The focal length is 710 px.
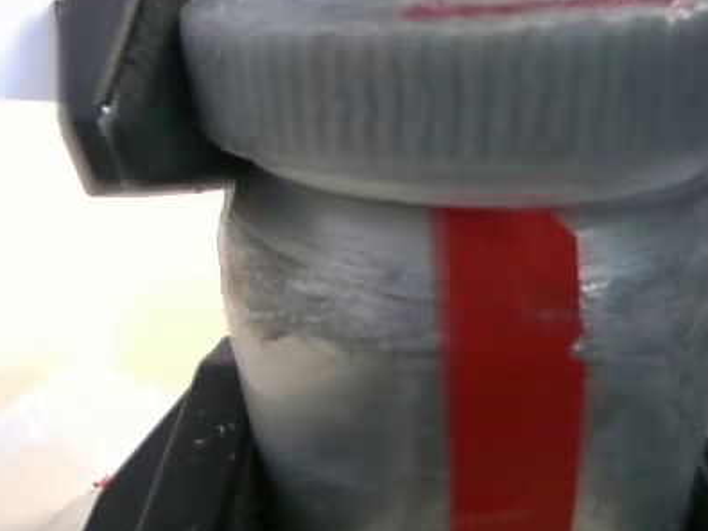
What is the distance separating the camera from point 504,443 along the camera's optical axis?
54 mm

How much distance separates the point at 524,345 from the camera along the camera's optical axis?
0.173ft

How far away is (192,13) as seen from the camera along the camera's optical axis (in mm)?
59

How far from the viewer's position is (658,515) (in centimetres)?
5.8

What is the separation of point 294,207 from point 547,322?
0.070 ft

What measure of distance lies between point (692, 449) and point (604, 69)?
3.3 cm

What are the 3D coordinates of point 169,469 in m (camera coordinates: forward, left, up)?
(0.064, 0.017, -0.018)

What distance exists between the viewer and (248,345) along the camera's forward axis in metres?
0.06

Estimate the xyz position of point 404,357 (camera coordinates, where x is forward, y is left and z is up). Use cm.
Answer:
(5.4, -0.4, -0.7)

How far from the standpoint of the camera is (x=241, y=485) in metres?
0.06

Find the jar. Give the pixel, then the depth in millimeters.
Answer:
[509, 458], 54 millimeters

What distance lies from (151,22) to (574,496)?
0.169 feet

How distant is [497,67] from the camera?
48mm

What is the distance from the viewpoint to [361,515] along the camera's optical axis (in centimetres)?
6.0
